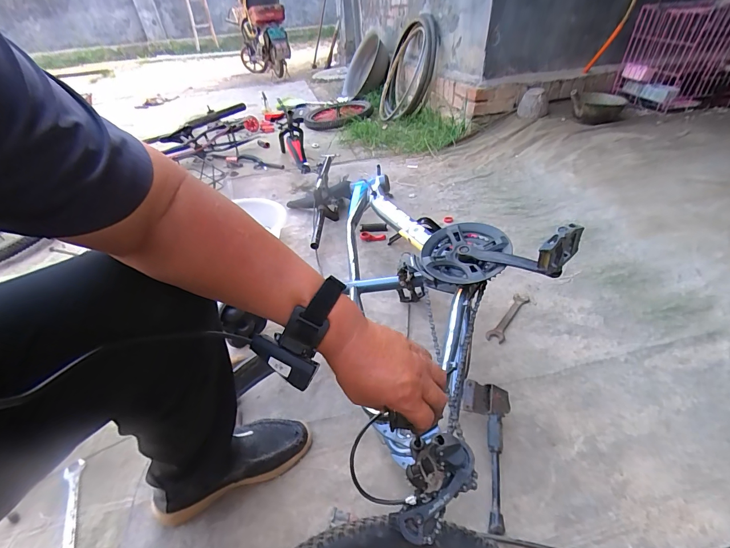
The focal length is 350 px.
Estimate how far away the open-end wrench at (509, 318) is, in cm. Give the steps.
Edges: (518, 294), (489, 341)
Actual size across the line of sight ≈ 14.1 cm
Size in the image = sqrt((518 - 489)^2 + (341 - 294)^2) = 55 px
Distance from the camera = focal length * actual size / size in the image = 350 * 14.1 / 55 = 89.7 cm
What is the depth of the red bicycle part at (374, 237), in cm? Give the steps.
Edges: (359, 236), (385, 236)
Actual size across the line of sight ≈ 9.4 cm
Size in the image = 385 - 359 = 26 px
Distance from the camera = focal length * actual size / size in the image = 350 * 9.4 / 26 = 126.5 cm
